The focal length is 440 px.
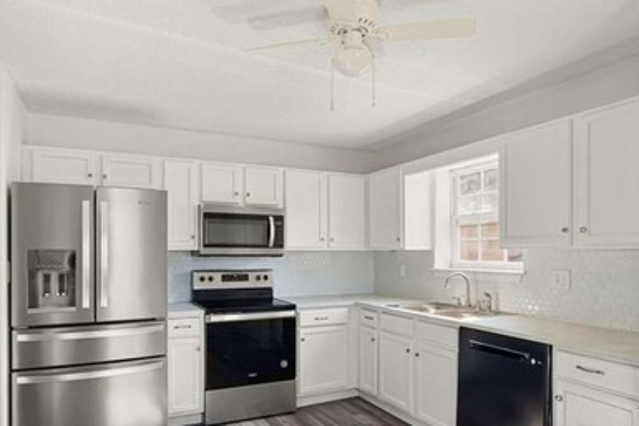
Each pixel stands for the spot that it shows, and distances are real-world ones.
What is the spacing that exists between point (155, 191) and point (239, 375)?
5.22ft

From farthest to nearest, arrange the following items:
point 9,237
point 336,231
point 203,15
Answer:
point 336,231, point 9,237, point 203,15

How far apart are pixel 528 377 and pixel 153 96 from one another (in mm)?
3046

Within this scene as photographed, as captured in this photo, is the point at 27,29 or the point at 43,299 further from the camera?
the point at 43,299

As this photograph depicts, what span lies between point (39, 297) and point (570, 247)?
322cm

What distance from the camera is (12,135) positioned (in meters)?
2.87

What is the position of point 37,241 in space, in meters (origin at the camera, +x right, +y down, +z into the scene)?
(-1.76, 0.18, 2.65)

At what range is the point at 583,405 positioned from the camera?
215cm

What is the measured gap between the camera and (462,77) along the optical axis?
3.02m

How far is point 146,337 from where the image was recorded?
9.67 ft

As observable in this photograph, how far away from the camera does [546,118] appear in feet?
10.8

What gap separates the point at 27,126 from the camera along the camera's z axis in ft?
11.7

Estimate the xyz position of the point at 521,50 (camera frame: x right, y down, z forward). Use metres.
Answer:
(1.14, -0.91, 2.64)

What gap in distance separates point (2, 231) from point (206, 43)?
160 cm

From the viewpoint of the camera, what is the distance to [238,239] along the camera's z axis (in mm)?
3765

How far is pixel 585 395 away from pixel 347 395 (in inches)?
88.3

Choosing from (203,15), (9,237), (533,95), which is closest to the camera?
(203,15)

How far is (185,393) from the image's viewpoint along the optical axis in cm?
325

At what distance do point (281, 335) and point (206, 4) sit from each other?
2.51 m

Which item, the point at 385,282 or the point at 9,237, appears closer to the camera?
the point at 9,237

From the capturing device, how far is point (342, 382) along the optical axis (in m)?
3.85

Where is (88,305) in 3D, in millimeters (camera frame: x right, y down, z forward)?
(-1505, 613, 2751)
